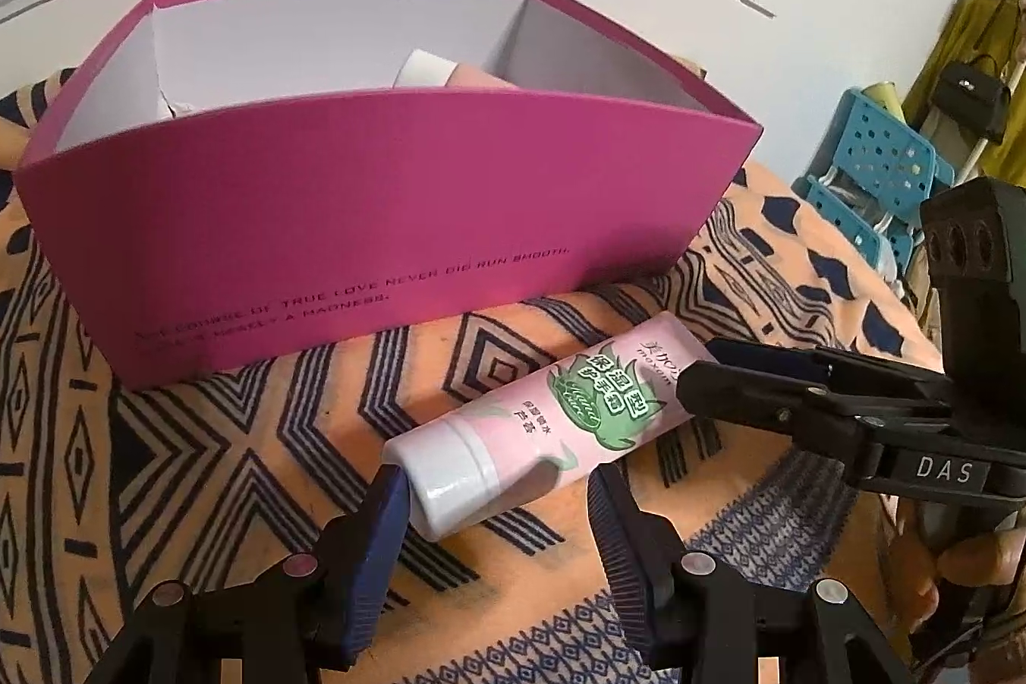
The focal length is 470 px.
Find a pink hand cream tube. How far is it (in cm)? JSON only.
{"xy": [538, 433], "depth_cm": 13.9}
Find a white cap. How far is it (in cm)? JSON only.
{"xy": [450, 467], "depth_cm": 12.4}
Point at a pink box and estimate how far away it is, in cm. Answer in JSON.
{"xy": [231, 186], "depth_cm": 10.3}
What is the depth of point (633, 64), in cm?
23.9
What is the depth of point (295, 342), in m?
0.168
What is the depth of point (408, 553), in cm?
13.8
